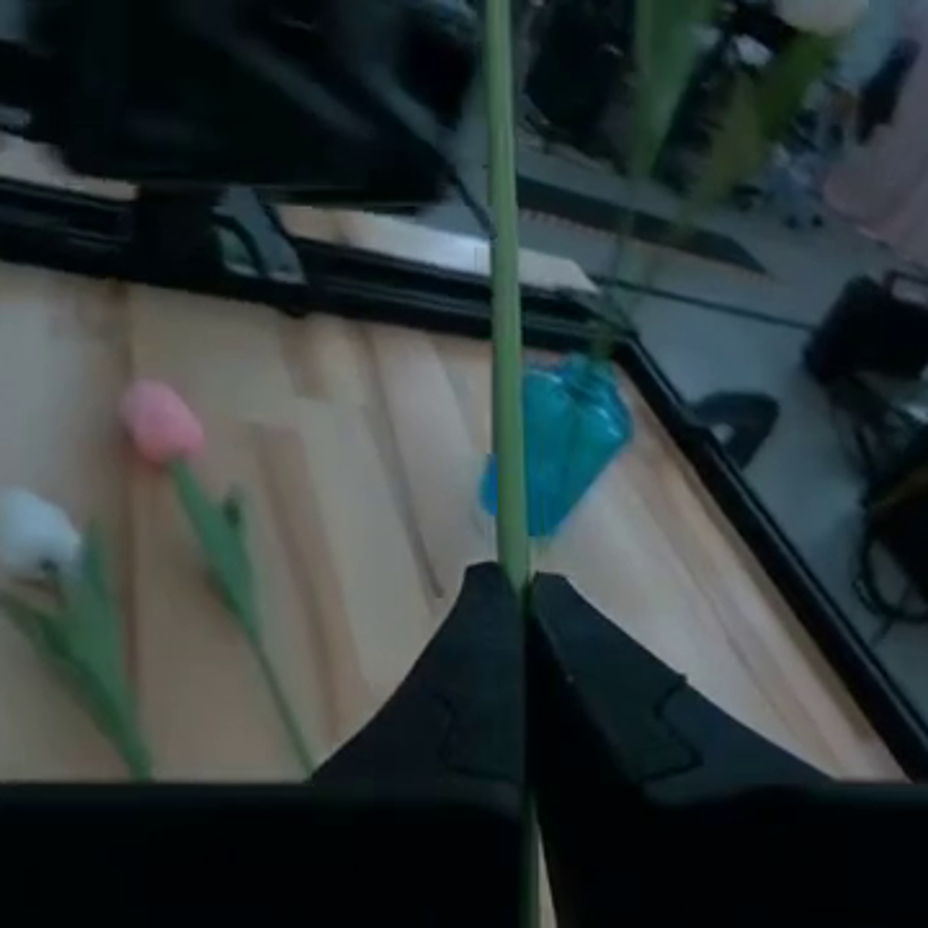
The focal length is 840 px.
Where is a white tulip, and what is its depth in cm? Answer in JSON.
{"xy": [37, 540], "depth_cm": 34.3}
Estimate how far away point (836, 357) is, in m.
3.08
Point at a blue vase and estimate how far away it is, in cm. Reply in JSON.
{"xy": [576, 416], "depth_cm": 44.2}
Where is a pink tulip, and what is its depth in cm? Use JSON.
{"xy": [163, 426], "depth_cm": 41.2}
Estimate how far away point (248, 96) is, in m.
0.18
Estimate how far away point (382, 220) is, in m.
0.71
